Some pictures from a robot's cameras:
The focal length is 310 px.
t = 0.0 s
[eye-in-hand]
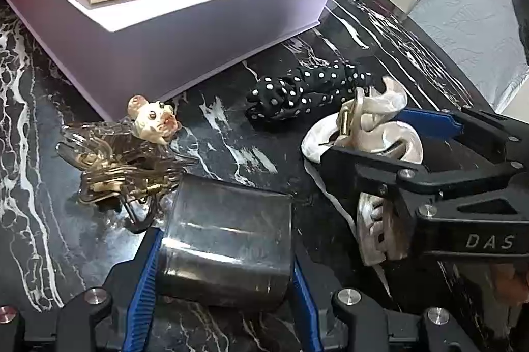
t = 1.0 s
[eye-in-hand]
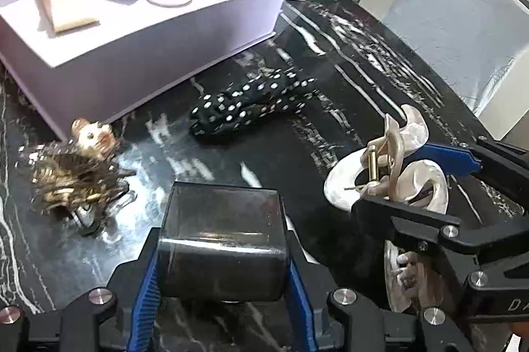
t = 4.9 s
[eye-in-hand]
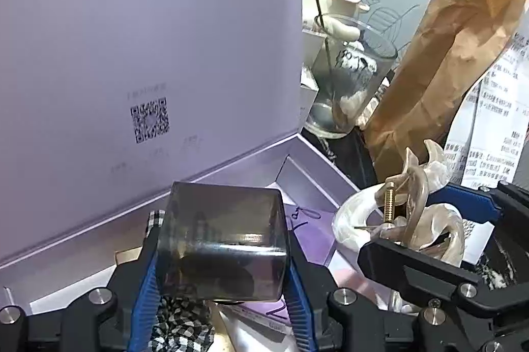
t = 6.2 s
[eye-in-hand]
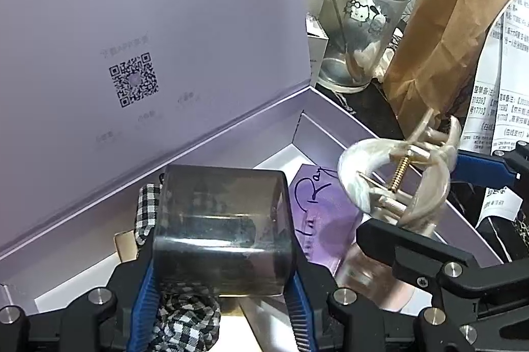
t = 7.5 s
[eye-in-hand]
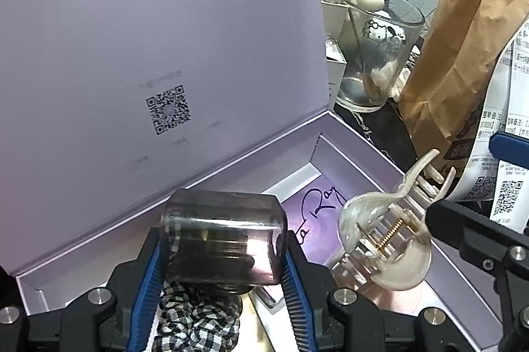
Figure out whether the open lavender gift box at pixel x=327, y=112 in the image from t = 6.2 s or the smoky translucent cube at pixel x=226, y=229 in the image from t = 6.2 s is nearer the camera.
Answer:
Measured from the camera, the closer of the smoky translucent cube at pixel x=226, y=229 in the image from t = 6.2 s and the open lavender gift box at pixel x=327, y=112 in the image from t = 6.2 s is the smoky translucent cube.
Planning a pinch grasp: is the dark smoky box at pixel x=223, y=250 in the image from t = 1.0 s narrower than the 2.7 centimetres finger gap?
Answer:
no
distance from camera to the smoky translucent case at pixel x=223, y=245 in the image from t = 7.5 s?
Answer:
The smoky translucent case at pixel x=223, y=245 in the image from t = 7.5 s is at a depth of 9.5 centimetres.
